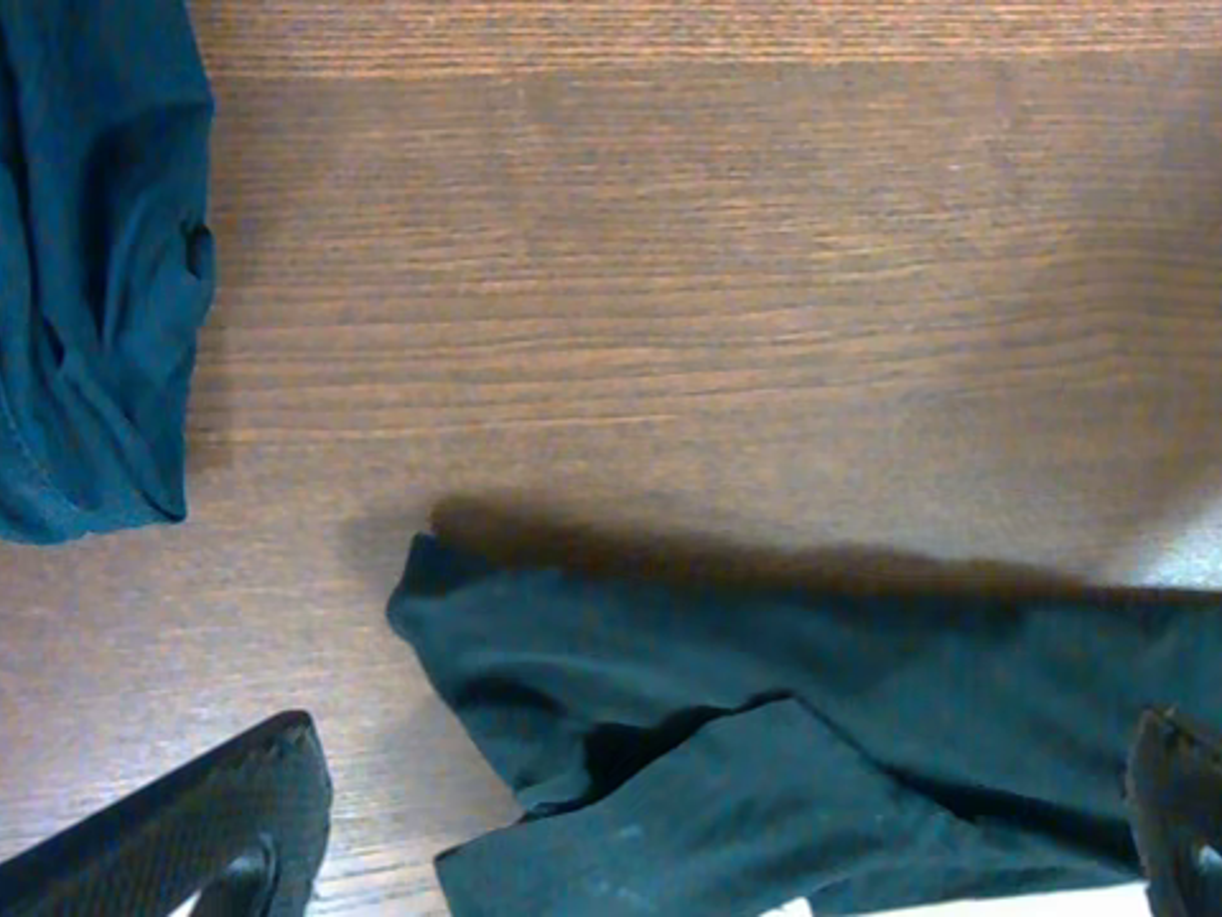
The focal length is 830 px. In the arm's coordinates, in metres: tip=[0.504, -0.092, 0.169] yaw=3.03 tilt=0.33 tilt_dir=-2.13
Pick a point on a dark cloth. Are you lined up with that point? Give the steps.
Dark cloth: at (64, 258)
Where the gripper would land: (651, 477)
Offset right in the picture ≈ -0.147 m
Offset up in the picture ≈ 0.064 m
Picture right, in the arm's axes = (cos(yaw), sin(yaw)) = (cos(3.03), sin(3.03)) = (-0.994, 0.111)
Picture up, in the arm's axes = (-sin(yaw), cos(yaw)) = (-0.111, -0.994)
Move = offset right × picture right + offset up × picture up = -0.147 × (-0.994, 0.111) + 0.064 × (-0.111, -0.994) = (0.139, -0.080) m
New position = tip + move = (0.504, -0.092) + (0.139, -0.080) = (0.643, -0.172) m
Distance to move = √(0.139² + (-0.080)²) = 0.160 m
Lined up (within 0.02 m)? 0.160 ≥ 0.02, so no
